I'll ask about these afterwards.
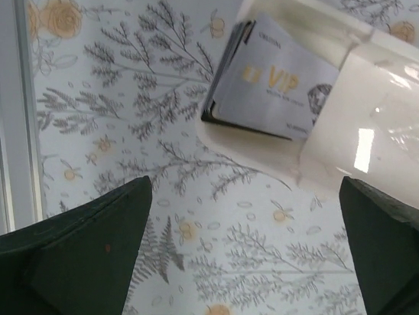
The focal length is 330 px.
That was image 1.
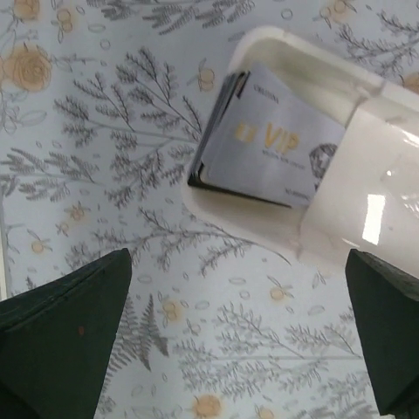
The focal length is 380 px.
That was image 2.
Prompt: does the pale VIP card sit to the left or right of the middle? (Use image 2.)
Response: right

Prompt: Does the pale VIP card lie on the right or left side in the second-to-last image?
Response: right

